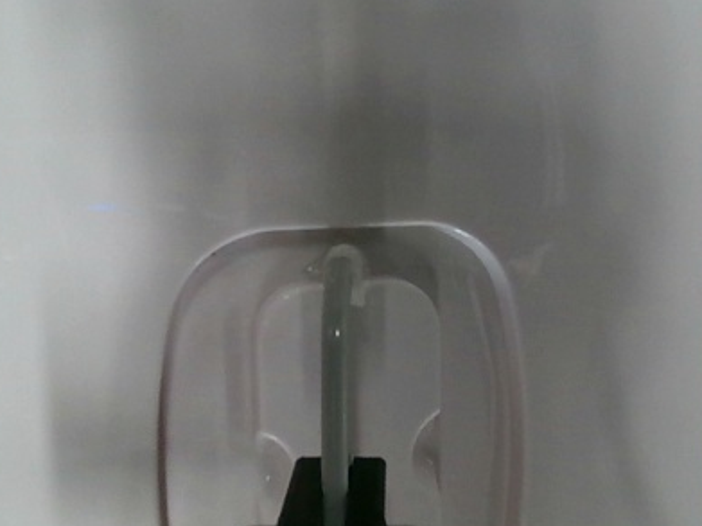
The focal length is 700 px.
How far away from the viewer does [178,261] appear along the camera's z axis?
0.613 feet

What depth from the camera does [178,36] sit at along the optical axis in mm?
179

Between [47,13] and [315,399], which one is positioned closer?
[47,13]

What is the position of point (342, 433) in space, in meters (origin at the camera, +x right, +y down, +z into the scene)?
(-0.002, 0.039, 0.161)

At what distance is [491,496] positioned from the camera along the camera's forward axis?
0.683 ft

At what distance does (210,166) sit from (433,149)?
0.06 meters

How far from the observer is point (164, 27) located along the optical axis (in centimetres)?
17.8

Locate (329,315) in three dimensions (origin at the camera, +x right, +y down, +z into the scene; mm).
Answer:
(-5, 13, 173)

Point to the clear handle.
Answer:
(336, 340)

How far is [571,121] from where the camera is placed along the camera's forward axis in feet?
0.64

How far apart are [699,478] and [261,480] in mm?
129

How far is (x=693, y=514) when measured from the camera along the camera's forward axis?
0.676ft

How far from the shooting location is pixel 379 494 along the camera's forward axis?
14.4 cm

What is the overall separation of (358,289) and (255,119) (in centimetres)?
5.4

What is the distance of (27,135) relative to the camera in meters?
0.17

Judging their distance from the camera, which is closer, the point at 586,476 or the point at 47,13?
the point at 47,13

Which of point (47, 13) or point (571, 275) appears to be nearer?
point (47, 13)

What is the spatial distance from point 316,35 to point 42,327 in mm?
103
